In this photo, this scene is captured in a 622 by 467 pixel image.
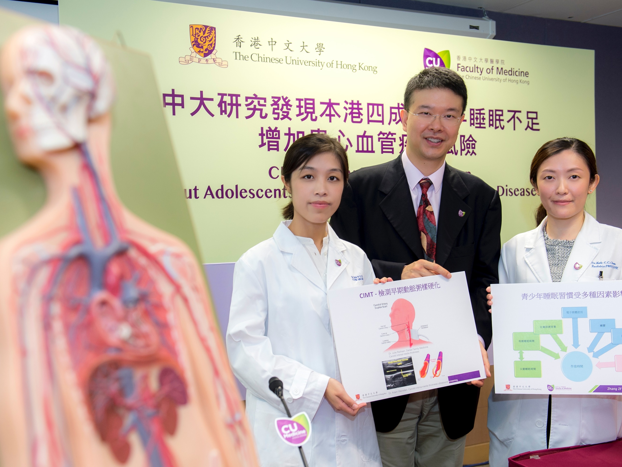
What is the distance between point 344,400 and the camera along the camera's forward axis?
4.73ft

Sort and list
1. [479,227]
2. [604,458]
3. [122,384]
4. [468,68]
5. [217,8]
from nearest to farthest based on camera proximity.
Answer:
[122,384], [604,458], [479,227], [217,8], [468,68]

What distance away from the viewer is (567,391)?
1610 millimetres

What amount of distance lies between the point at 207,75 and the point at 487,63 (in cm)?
172

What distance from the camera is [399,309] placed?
1.57 meters

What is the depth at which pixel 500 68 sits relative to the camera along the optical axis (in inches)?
118

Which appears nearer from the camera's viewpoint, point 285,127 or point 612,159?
point 285,127

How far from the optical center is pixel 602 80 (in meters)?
3.87

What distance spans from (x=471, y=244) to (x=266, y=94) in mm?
1307

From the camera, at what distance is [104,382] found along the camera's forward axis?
0.75 meters

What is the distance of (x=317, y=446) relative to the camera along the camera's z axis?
148cm

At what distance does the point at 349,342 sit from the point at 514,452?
87 cm

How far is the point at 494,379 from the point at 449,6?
2.74m

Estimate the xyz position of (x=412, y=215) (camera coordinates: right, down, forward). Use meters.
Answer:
(0.40, -0.07, 1.88)

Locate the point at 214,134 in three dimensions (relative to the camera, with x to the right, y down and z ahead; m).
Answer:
(-0.48, -0.49, 2.42)

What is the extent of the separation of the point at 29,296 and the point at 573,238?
1833 mm

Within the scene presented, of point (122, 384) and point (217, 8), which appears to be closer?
point (122, 384)

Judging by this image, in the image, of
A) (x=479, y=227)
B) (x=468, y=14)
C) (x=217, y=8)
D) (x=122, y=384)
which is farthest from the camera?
(x=468, y=14)

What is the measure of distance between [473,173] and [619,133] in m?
1.92

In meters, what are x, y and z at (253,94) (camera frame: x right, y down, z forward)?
(-0.29, -0.71, 2.49)

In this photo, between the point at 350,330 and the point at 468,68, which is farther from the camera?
the point at 468,68

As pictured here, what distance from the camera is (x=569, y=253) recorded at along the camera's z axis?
1.83 meters

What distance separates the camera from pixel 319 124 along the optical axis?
2.63 m
